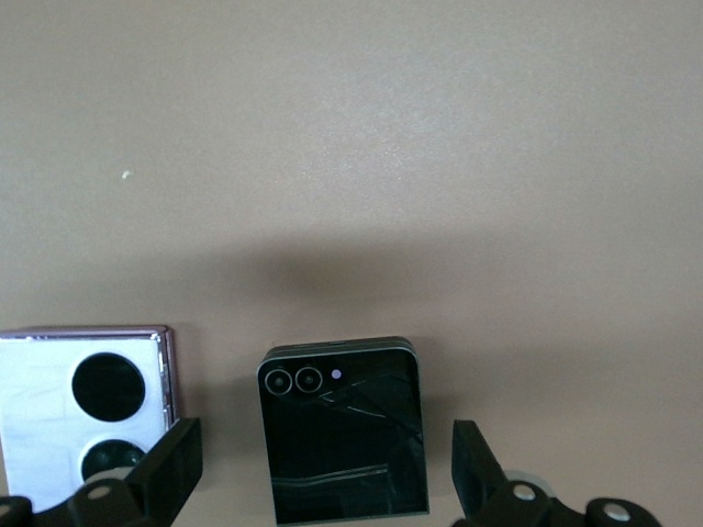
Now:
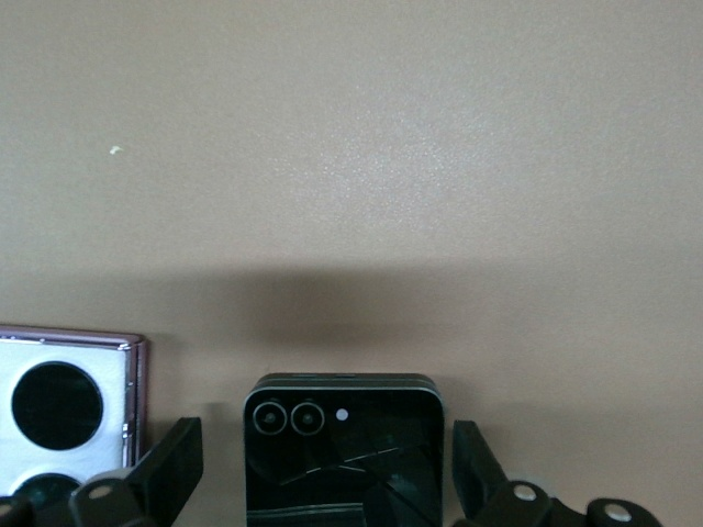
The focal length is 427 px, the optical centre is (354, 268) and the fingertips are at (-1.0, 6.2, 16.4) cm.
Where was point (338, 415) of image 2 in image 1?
[333, 375]
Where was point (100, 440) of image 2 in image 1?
[145, 411]
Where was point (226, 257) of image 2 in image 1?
[230, 254]
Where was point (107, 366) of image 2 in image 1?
[143, 352]
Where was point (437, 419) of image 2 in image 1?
[414, 373]
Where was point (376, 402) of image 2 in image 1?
[363, 361]
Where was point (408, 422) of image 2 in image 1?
[390, 375]
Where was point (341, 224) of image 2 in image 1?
[329, 208]
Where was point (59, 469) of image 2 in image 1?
[116, 436]
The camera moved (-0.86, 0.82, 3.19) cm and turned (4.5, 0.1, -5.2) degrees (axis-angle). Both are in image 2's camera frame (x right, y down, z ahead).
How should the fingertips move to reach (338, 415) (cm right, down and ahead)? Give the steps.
In image 1: (333, 375)
Lens distortion: small
Corrected for the turn = (333, 375) rotated by (-4.5, -0.1, 5.2) degrees = (320, 409)
Parallax in x = 320 − 338 = -18 px
Pixels from centre = 320 − 354 = -34 px
Depth = (focal length × move right − pixels from centre × move ahead) ÷ parallax = (427 × (-0.86) − (-34) × 3.19) ÷ (-18) = (-367.22 − (-108.46)) ÷ (-18) = -258.76 ÷ (-18) = 14.4 cm
Right of the camera = (x − centre x) × depth ÷ focal length = (338 − 354) × 14.4 ÷ 427 = -0.5 cm
Down from the camera = (y − centre y) × depth ÷ focal length = (415 − 268) × 14.4 ÷ 427 = 5.0 cm
Offset = (right, down, depth) − fingertips = (-0.5, 5.0, 14.4) − (-1.0, 6.2, 16.4) = (0.5, -1.2, -2.0) cm
Between the fingers? maybe
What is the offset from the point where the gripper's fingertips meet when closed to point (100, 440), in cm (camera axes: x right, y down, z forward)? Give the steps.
In image 1: (145, 411)
Lens distortion: small
Corrected for the turn = (145, 411) rotated by (-4.5, -0.1, 5.2) degrees = (124, 429)
Parallax in x = 124 − 100 = 24 px
Pixels from centre = 124 − 354 = -230 px
Depth = (focal length × move right − pixels from centre × move ahead) ÷ parallax = (427 × (-0.86) − (-230) × 3.19) ÷ 24 = (-367.22 − (-733.7)) ÷ 24 = 366.48 ÷ 24 = 15.3 cm
Right of the camera ≈ -9.2 cm
Down from the camera ≈ 6.3 cm
Offset = (right, down, depth) − fingertips = (-9.2, 6.3, 15.3) − (-1.0, 6.2, 16.4) = (-8.2, 0.1, -1.1) cm
Between the fingers? no
